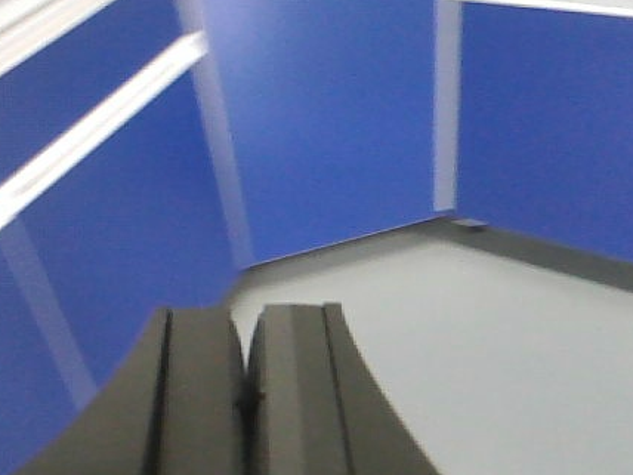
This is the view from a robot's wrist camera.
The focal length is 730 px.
**Question:** What distance is pixel <564, 181> from the camera at? Round it. Reply in plain English.
**Answer:** Looks like 122 centimetres.

**Question:** Is it pixel <395, 349> or pixel <210, 347> that's closer to the camera? Reply in plain English.
**Answer:** Pretty sure it's pixel <210, 347>.

**Question:** quick q: pixel <102, 233> farther from cam than pixel <522, 70>? Return a boolean.
**Answer:** False

**Question:** What's the depth to pixel <525, 21>? Round it. Reply in plain English.
**Answer:** Close to 105 centimetres.

